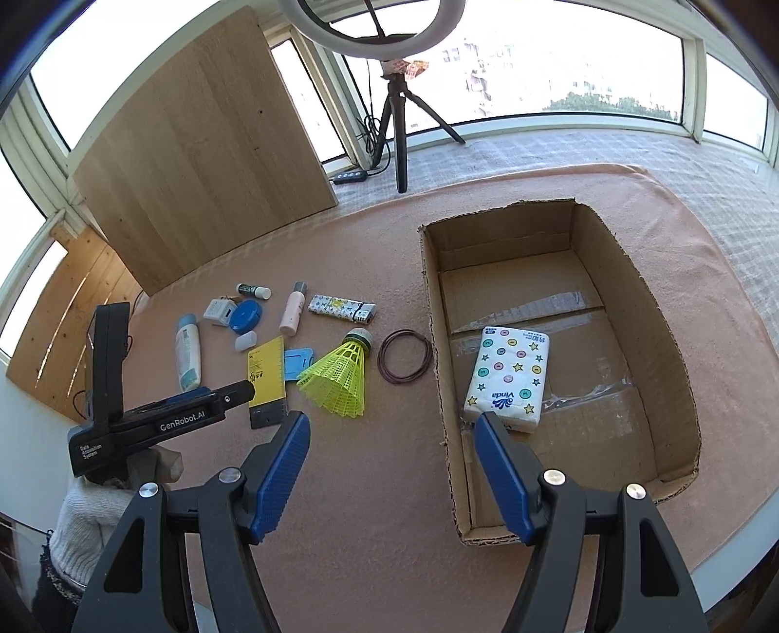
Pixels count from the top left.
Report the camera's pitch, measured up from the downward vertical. 40 degrees
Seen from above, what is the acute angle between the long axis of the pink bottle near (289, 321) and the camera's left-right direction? 84 degrees
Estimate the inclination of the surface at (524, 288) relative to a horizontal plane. 1 degree
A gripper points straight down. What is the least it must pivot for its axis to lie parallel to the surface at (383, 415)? 90 degrees
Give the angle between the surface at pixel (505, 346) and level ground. 5 degrees
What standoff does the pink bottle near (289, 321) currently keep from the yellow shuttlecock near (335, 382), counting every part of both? 79mm
